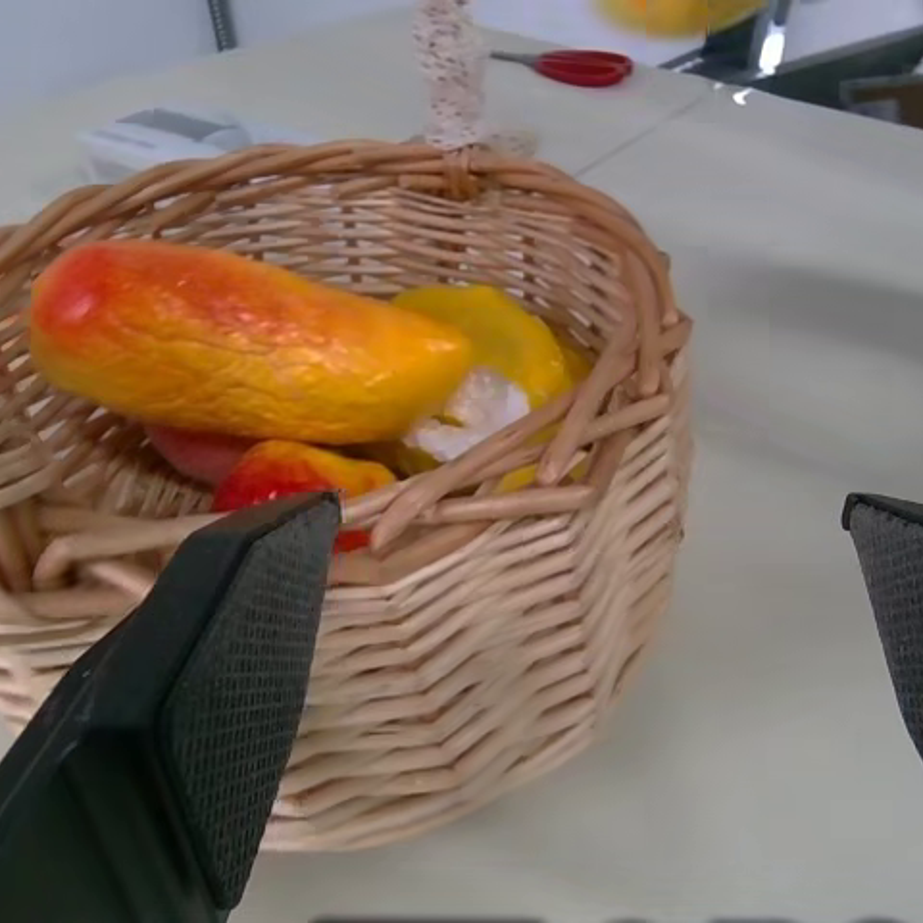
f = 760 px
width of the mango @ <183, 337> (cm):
5
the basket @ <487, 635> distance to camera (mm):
149
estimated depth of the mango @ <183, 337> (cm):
20
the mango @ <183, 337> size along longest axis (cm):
12
